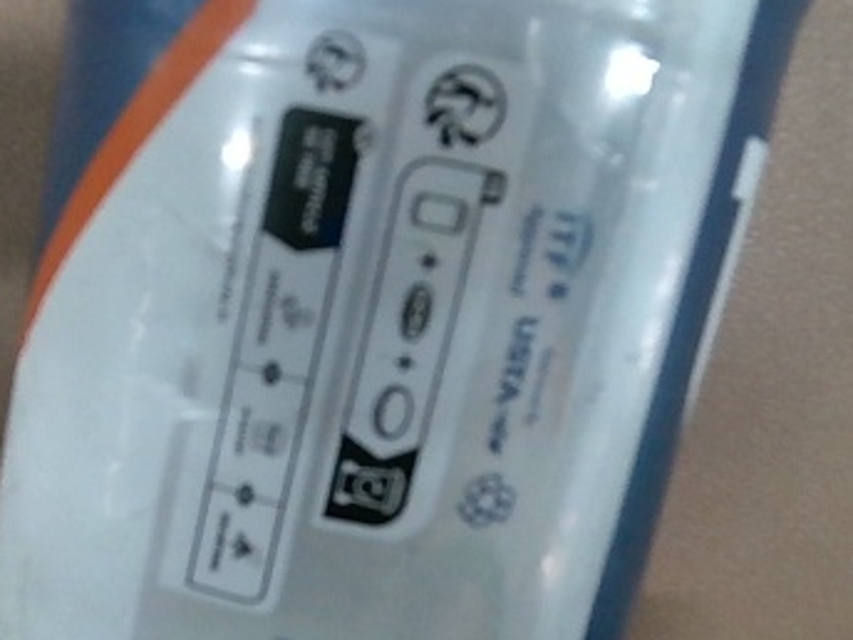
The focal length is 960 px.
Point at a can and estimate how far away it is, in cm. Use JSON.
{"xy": [437, 16], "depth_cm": 7.3}
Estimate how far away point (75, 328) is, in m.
0.082
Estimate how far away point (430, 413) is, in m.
0.079
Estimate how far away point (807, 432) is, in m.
0.148
